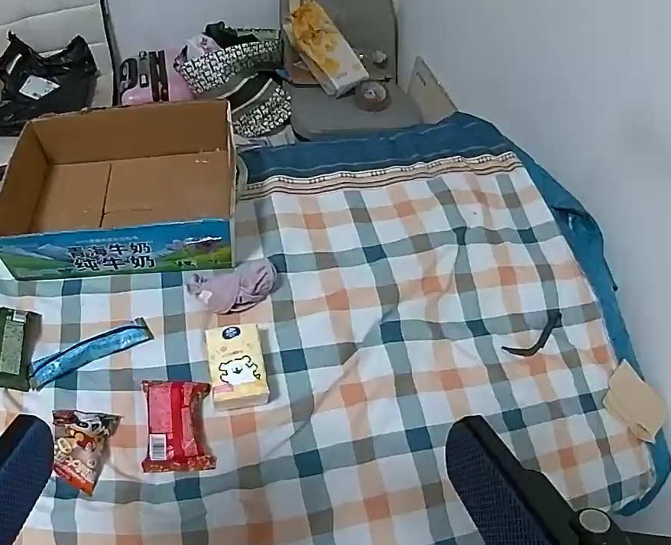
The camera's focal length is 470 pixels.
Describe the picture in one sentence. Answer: A checked cloth is spread out with an open box, several packaged items, a bunched-up purple-grey cloth and a dark curved strip on it, with a chair and bags behind and two dark gripper fingers in the foreground.
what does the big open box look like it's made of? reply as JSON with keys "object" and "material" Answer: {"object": "open box", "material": "cardboard"}
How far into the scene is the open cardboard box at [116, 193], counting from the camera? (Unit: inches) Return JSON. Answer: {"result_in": 27.1}
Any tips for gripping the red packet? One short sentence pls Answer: Grip it gently across its narrow width so the wrapper and contents don't get crushed.
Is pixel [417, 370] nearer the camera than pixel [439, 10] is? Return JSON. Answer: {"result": true}
